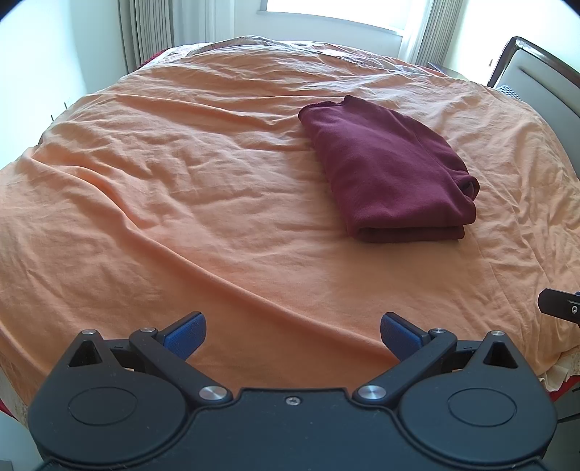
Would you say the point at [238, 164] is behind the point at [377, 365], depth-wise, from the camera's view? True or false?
True.

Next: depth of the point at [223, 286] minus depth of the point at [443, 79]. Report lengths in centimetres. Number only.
-47.7

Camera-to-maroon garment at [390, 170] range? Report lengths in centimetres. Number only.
32.2

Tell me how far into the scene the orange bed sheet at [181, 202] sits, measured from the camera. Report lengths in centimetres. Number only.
31.3

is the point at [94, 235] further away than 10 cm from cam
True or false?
True.

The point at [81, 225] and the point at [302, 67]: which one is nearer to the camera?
point at [81, 225]

